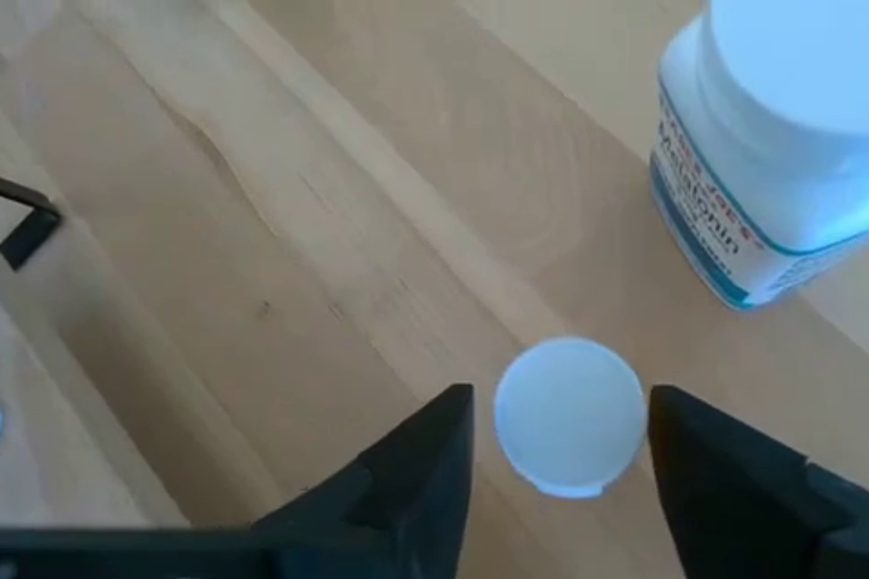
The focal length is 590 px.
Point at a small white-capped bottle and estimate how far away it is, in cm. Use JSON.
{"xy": [567, 419], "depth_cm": 9.8}
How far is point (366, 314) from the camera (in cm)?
17.7
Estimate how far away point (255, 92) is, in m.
0.20
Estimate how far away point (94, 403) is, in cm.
14.6
